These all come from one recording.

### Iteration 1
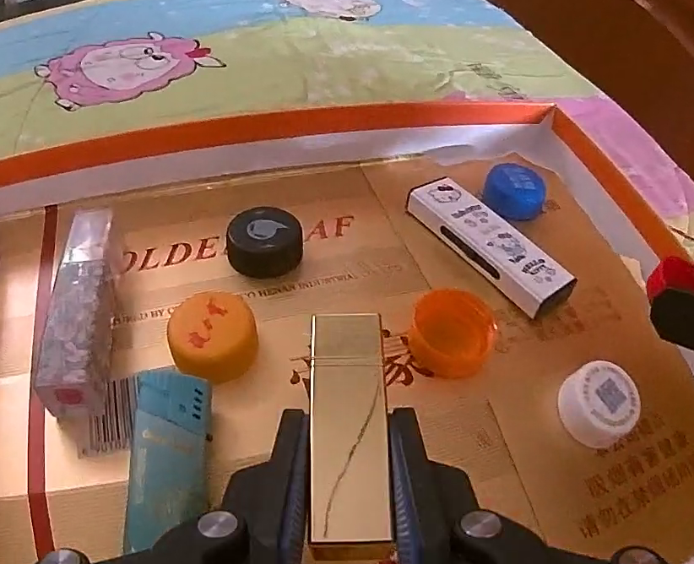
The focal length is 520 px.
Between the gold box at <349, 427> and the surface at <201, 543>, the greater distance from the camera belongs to the gold box at <349, 427>.
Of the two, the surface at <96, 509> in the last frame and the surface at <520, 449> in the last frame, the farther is the surface at <520, 449> in the last frame.

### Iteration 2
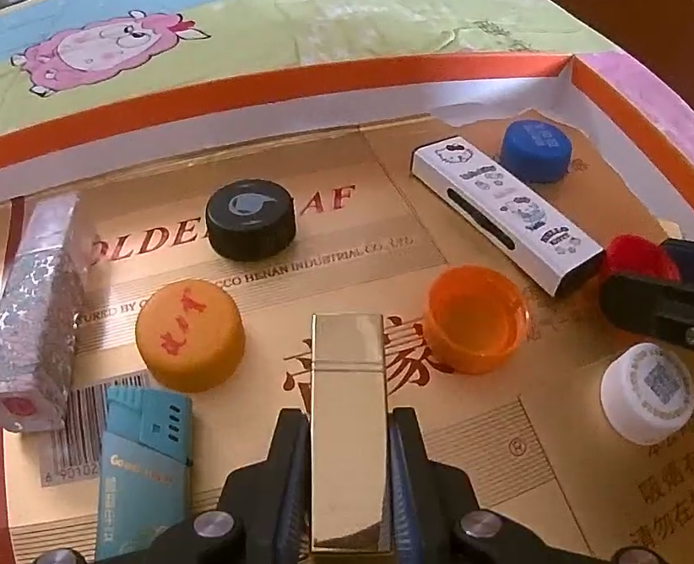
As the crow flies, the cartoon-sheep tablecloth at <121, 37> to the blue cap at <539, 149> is 0.26 m.
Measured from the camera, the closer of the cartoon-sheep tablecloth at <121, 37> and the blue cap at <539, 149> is the blue cap.
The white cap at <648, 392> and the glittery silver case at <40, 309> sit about 0.17 m from each other.

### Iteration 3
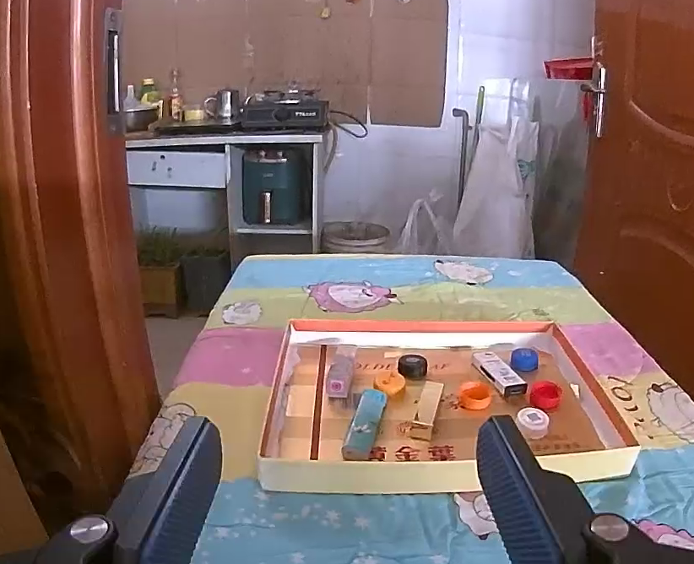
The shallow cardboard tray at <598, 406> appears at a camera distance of 0.43 m.
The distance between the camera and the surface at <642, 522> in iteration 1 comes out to 0.14 m.
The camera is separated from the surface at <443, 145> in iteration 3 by 2.25 m.
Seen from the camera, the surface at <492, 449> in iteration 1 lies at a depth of 0.16 m.
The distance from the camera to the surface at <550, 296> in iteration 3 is 0.71 m.
